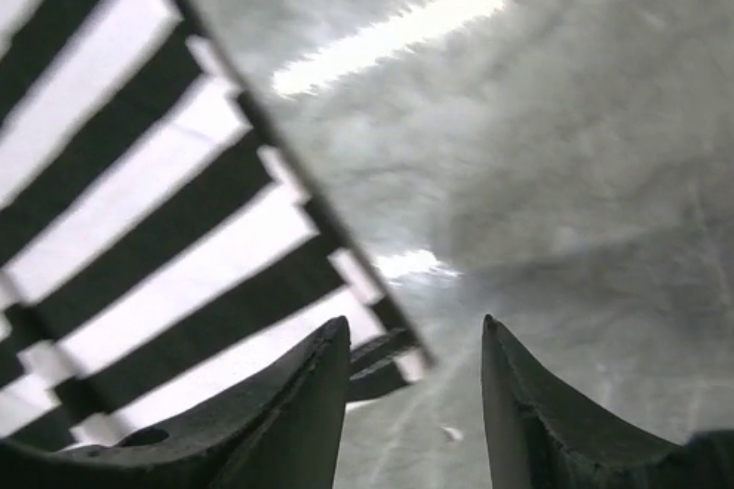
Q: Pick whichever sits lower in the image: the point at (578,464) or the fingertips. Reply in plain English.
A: In the image, the point at (578,464) appears lower than the fingertips.
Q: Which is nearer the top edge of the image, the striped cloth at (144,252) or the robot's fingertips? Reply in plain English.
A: The striped cloth at (144,252) is nearer the top of the image than the robot's fingertips.
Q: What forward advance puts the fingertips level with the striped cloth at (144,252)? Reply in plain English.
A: Ignoring sideways offset, the striped cloth is ahead of the fingertips along the tool axis by 5.8 cm.
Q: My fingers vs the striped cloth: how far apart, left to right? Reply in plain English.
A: The horizontal offset in the image from the tool tip to the striped cloth is 10.2 cm left.
